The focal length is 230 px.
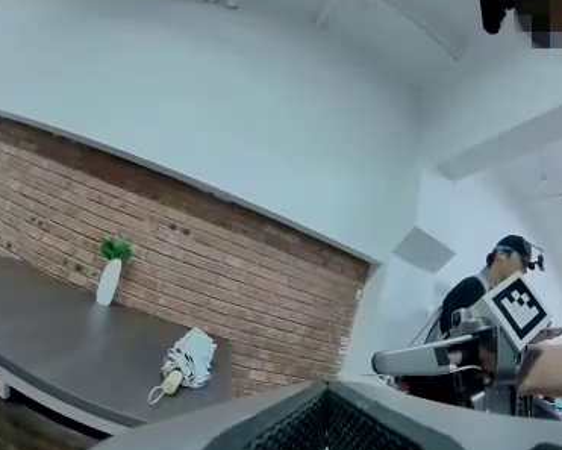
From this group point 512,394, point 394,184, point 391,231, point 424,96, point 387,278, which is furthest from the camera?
point 424,96

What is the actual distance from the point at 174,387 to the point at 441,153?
1780 millimetres

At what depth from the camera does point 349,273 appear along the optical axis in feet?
4.40

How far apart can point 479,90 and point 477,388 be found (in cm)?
188.2

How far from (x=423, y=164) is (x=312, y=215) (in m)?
0.80

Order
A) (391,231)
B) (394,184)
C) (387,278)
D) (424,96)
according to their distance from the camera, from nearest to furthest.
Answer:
(387,278), (391,231), (394,184), (424,96)

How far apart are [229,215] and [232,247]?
17.2cm

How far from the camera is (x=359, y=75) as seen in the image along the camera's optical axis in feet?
5.43

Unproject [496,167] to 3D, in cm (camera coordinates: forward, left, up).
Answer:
(191.3, -234.1, 78.6)

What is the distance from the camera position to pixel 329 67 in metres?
1.57

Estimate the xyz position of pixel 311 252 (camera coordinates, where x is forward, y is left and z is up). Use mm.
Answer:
(1314, -173, -156)

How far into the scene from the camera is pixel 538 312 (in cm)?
12.8

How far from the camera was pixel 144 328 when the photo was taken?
2.595ft

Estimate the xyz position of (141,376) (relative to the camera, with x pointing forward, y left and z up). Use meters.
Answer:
(0.424, 0.335, -0.321)

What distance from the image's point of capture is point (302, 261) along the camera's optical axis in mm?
1287

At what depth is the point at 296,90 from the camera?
142.3 cm

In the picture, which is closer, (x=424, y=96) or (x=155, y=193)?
(x=155, y=193)

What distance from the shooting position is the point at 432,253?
1204 millimetres

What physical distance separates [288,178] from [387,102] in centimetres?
115.7

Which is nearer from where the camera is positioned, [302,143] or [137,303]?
[137,303]

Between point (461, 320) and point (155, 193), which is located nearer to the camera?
point (461, 320)

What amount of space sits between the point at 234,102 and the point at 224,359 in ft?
4.24

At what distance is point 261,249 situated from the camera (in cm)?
124.6
